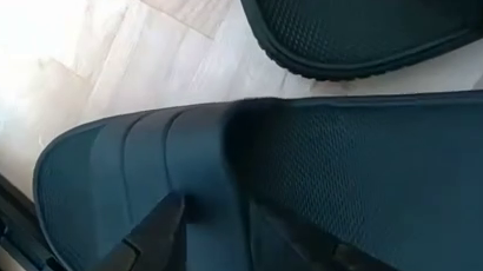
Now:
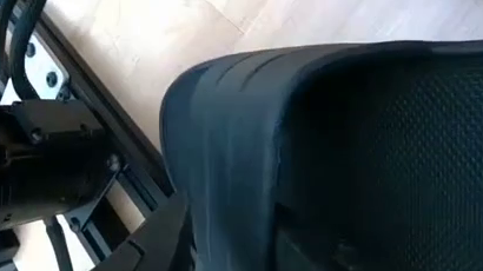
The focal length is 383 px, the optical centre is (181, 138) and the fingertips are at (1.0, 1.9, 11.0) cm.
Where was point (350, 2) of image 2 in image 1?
[171, 50]
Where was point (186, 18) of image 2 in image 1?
[42, 78]
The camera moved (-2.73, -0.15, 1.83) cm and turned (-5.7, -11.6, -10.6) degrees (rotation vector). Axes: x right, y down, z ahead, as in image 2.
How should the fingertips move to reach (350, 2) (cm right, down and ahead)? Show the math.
Same point in image 1: (171, 50)
Lens distortion: small
Corrected for the turn = (171, 50) rotated by (5.7, 11.6, 10.6) degrees = (271, 14)
Disparity in x = 271 - 350 = -79 px
Pixels from centre = 271 - 181 = 90 px
Depth = (focal length * move right - pixels from centre * move ahead) / disparity = (383 * (-2.73) - 90 * 1.83) / (-79) = (-1045.59 - 164.7) / (-79) = -1210.29 / (-79) = 15.3 cm
Right of the camera = (x - centre x) * depth / focal length = (350 - 181) * 15.3 / 383 = 6.8 cm
Down from the camera = (y - centre y) * depth / focal length = (2 - 138) * 15.3 / 383 = -5.4 cm
Offset = (right, down, depth) - fingertips = (6.8, -5.4, 15.3) - (1.0, 1.9, 11.0) = (5.8, -7.3, 4.3) cm
Between the fingers? no
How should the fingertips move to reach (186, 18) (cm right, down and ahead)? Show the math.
Same point in image 1: (42, 78)
Lens distortion: small
Corrected for the turn = (42, 78) rotated by (5.7, 11.6, 10.6) degrees = (139, 25)
Disparity in x = 139 - 186 = -47 px
Pixels from centre = 139 - 181 = -42 px
Depth = (focal length * move right - pixels from centre * move ahead) / disparity = (383 * (-2.73) - (-42) * 1.83) / (-47) = (-1045.59 - (-76.86)) / (-47) = -968.73 / (-47) = 20.6 cm
Right of the camera = (x - centre x) * depth / focal length = (186 - 181) * 20.6 / 383 = 0.3 cm
Down from the camera = (y - centre y) * depth / focal length = (18 - 138) * 20.6 / 383 = -6.5 cm
Offset = (right, down, depth) - fingertips = (0.3, -6.5, 20.6) - (1.0, 1.9, 11.0) = (-0.7, -8.4, 9.6) cm
Between the fingers? no
